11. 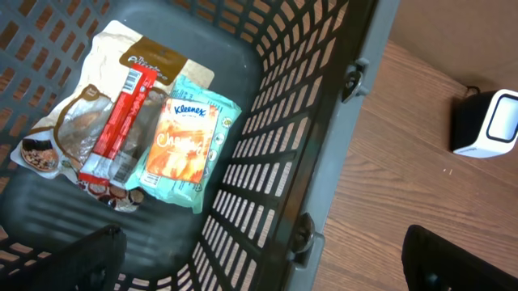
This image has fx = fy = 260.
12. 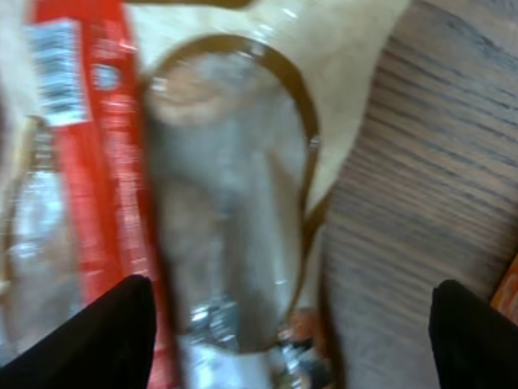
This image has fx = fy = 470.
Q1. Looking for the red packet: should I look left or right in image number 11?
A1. Left

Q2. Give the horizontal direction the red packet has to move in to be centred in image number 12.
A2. Right

